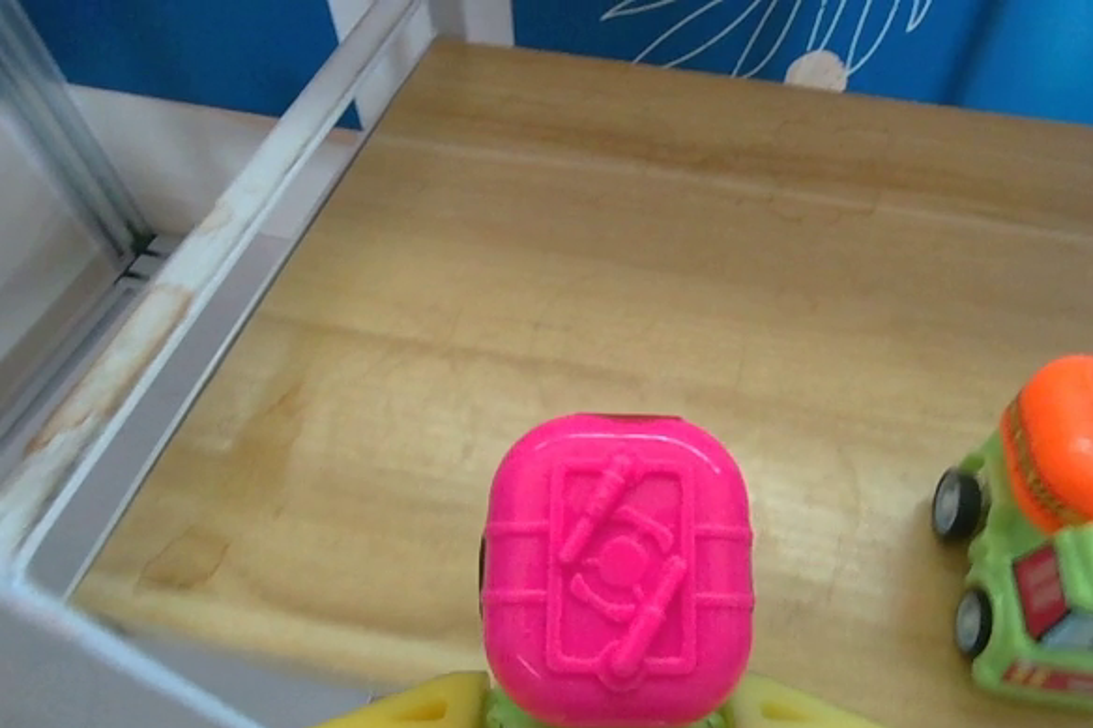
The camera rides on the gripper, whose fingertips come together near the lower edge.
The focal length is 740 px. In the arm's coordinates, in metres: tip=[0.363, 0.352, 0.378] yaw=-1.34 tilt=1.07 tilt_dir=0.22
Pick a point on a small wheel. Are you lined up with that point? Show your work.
Small wheel: pixel (976, 609)
Spot straight below the gripper: (605, 712)
Gap right in the image ≈ 0.063 m
Gap up in the image ≈ 0.021 m
Image right, in the arm's axes = (cos(yaw), sin(yaw)) = (cos(-1.34), sin(-1.34)) = (0.229, -0.973)
Image up, in the arm's axes = (-sin(yaw), cos(yaw)) = (0.973, 0.229)
Move = gap right × image right + gap up × image up = 0.063 × (0.229, -0.973) + 0.021 × (0.973, 0.229) = (0.035, -0.056) m
Target = tip + move = (0.363, 0.352) + (0.035, -0.056) = (0.398, 0.296) m
Distance to move = √(0.035² + (-0.056)²) = 0.066 m
Lined up (within 0.02 m)? 0.066 ≥ 0.02, so no
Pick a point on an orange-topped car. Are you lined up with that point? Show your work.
Orange-topped car: pixel (1075, 504)
Spot straight below the gripper: (605, 712)
Gap right in the image ≈ 0.069 m
Gap up in the image ≈ 0.029 m
Image right, in the arm's axes = (cos(yaw), sin(yaw)) = (cos(-1.34), sin(-1.34)) = (0.229, -0.973)
Image up, in the arm's axes = (-sin(yaw), cos(yaw)) = (0.973, 0.229)
Move = gap right × image right + gap up × image up = 0.069 × (0.229, -0.973) + 0.029 × (0.973, 0.229) = (0.044, -0.060) m
Target = tip + move = (0.363, 0.352) + (0.044, -0.060) = (0.407, 0.292) m
Distance to move = √(0.044² + (-0.060)²) = 0.074 m
Lined up (within 0.02 m)? 0.074 ≥ 0.02, so no
